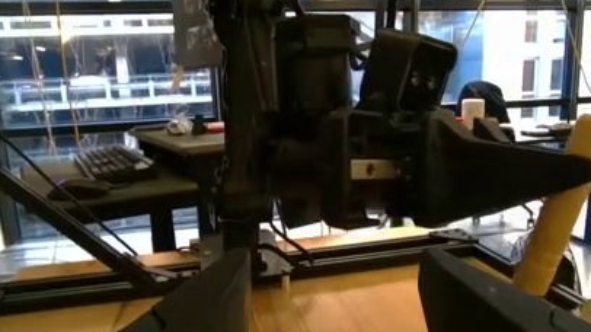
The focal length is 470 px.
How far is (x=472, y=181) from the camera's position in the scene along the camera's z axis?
23.9 centimetres

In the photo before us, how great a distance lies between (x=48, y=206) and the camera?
1.998ft

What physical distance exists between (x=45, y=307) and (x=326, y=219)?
54.9 cm

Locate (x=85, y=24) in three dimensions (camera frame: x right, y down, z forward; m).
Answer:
(-1.450, -0.977, 3.296)

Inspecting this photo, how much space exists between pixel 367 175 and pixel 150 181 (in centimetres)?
95.4

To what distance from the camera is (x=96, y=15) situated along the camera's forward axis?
10.812 feet

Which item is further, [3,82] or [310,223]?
[3,82]

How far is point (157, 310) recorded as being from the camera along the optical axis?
0.073 m

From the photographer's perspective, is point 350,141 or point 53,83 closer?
point 350,141

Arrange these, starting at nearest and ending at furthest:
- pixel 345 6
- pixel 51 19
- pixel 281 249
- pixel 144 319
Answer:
pixel 144 319 < pixel 281 249 < pixel 51 19 < pixel 345 6

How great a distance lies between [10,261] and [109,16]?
1.812 meters

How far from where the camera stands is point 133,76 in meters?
3.396

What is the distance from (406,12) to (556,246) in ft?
12.245

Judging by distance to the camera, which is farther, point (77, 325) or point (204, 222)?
point (204, 222)

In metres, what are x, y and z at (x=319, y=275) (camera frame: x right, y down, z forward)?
(0.036, 0.163, 0.695)

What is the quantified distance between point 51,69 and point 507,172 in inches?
142.71

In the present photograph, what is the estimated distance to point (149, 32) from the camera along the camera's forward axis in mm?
3364

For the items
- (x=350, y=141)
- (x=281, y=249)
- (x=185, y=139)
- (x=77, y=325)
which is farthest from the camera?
(x=185, y=139)

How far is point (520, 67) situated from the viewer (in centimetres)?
388.7

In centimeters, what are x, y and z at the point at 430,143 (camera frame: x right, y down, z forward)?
(6.9, -1.1, 24.2)

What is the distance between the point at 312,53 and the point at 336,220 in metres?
0.147

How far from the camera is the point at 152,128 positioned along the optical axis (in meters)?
1.448

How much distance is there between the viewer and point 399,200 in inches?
9.79
